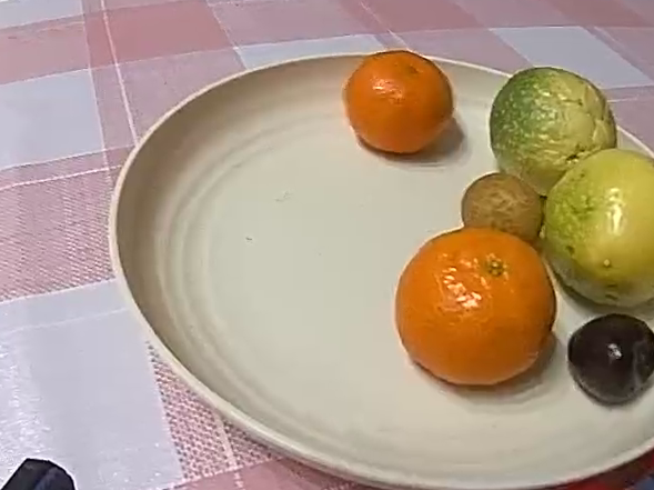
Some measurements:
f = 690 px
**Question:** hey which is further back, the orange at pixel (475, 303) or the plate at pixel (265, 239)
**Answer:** the plate

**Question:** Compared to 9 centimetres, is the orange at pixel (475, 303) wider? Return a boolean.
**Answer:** false

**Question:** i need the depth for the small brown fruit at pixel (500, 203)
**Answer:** 21.0 centimetres

